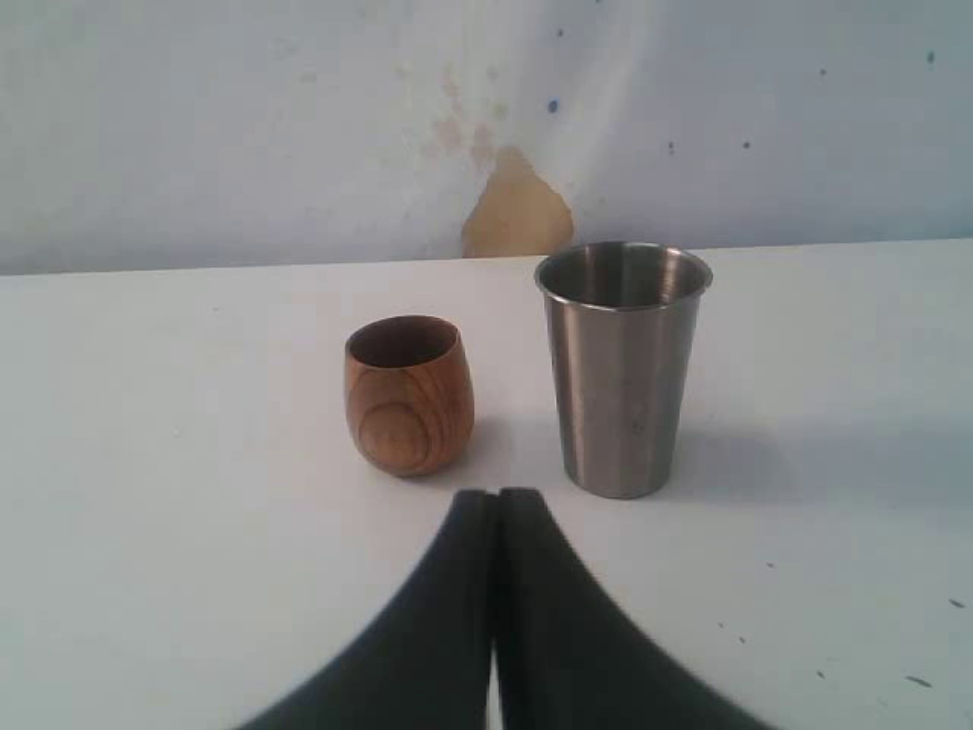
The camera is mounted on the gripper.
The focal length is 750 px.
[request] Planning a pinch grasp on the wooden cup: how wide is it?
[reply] The real-world width of the wooden cup is close to 0.067m.
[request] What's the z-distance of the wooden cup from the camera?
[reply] Measured from the camera, the wooden cup is 0.378m away.
